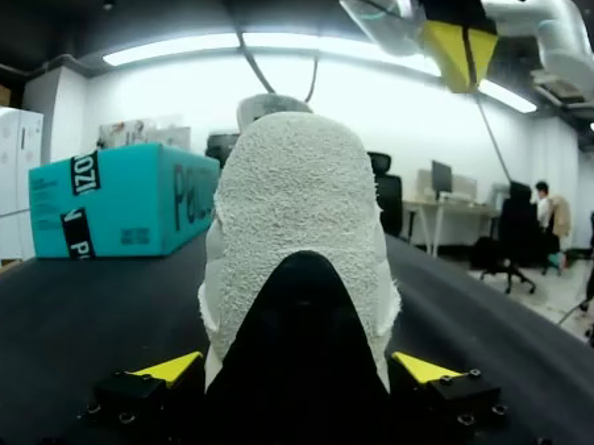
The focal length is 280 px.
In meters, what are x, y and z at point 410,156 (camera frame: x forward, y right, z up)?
(3.190, 1.387, 0.856)

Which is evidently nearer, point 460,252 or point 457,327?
point 457,327

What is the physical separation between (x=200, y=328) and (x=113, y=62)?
3.710 meters

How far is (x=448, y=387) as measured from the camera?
6.2 centimetres

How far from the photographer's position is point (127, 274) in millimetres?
279

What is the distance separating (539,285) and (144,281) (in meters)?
3.490

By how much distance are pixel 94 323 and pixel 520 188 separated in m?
4.135

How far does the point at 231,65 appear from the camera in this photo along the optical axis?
113.07 inches

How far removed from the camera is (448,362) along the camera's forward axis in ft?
0.431

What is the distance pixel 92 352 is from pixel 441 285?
31.9 centimetres

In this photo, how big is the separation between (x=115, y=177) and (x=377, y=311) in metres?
0.377

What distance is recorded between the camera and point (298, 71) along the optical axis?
2958mm

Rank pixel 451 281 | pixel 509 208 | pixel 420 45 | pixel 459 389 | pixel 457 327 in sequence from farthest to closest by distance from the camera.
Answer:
1. pixel 509 208
2. pixel 451 281
3. pixel 457 327
4. pixel 420 45
5. pixel 459 389

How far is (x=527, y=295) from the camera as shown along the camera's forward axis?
1.938 metres

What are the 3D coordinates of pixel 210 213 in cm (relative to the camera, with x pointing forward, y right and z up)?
(60.5, -19.4, 2.2)

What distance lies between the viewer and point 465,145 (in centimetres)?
323.4

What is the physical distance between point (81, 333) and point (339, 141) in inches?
8.21

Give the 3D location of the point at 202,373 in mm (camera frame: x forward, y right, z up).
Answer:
(98, -40, -61)

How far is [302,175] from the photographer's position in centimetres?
9.2

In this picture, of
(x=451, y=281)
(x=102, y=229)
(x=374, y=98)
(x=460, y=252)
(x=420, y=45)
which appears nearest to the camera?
(x=420, y=45)

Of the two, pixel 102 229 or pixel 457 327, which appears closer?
pixel 457 327

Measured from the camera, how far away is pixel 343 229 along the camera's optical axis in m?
0.091

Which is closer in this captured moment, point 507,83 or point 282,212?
point 282,212
